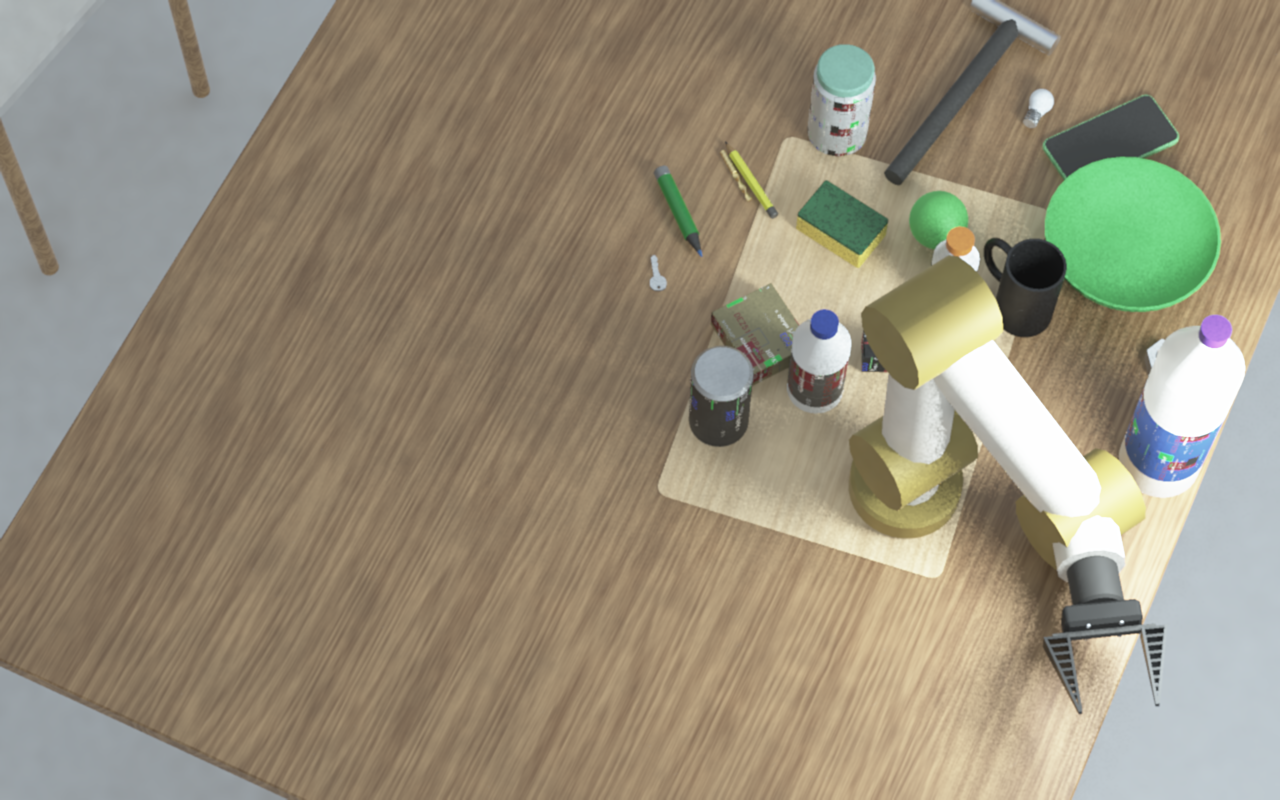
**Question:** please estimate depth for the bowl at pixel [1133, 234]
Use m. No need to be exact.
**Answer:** roughly 3.0 m

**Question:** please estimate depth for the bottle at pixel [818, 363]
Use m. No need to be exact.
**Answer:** roughly 2.8 m

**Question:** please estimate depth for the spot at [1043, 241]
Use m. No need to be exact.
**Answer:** roughly 2.9 m

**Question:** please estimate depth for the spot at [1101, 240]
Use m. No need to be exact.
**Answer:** roughly 3.0 m

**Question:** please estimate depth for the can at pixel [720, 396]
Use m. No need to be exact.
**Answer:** roughly 2.8 m

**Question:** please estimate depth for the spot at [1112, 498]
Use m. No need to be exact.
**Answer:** roughly 2.7 m

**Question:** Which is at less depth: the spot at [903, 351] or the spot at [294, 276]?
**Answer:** the spot at [903, 351]

